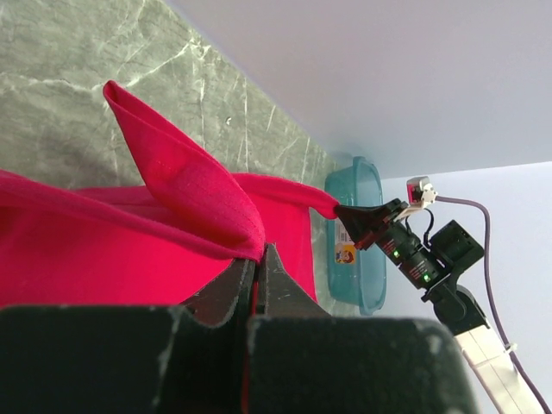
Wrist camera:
**Question:** Say the depth of the spot at (89, 240).
**Answer:** Approx. 10.9 inches.

**Question:** Could you figure out which of the spot at (40, 89) and the spot at (534, 218) is farther away?
**Answer:** The spot at (534, 218).

**Question:** Tell me the distance from the viewpoint to the spot at (337, 310).
**Answer:** Approx. 32.0 inches.

**Question:** Camera distance of the spot at (368, 214)?
**Answer:** Approx. 23.3 inches.

**Question:** For the spot at (304, 233) and the spot at (326, 257), which is farther from the camera?
**Answer:** The spot at (326, 257).

